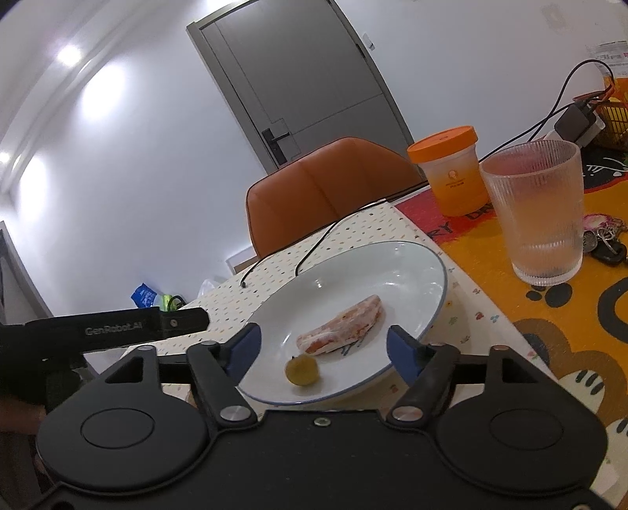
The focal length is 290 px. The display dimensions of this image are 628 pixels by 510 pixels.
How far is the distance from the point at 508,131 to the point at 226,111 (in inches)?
58.42

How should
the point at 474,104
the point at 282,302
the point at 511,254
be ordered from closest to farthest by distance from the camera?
the point at 511,254 → the point at 282,302 → the point at 474,104

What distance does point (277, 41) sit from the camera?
137.8cm

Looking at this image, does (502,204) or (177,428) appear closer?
(177,428)

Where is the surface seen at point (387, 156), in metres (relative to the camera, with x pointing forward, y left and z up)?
(0.730, -0.169, 0.272)

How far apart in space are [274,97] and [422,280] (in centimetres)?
162.7

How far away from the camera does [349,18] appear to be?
4.227ft

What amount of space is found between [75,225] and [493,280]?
8.393 feet

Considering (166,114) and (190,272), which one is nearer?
(166,114)

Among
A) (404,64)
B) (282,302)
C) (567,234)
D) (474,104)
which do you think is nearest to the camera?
(567,234)

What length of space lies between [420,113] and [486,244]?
1.30 meters

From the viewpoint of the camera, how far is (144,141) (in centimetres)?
153.5

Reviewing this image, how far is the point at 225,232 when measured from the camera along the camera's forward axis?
5.838 ft

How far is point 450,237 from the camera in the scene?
33.2 centimetres

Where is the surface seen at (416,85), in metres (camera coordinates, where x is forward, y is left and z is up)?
(1.152, -0.438, 0.815)

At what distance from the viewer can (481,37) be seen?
21.73 inches

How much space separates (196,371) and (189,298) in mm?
2071

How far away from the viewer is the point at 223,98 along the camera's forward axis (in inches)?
58.48

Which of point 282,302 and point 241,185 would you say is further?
point 241,185

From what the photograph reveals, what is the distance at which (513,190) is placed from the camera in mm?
160

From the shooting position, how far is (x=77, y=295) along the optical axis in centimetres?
188.1

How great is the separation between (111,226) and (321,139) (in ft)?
5.19

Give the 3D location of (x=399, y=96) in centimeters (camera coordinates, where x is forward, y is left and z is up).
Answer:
(142.0, -42.8, 90.9)
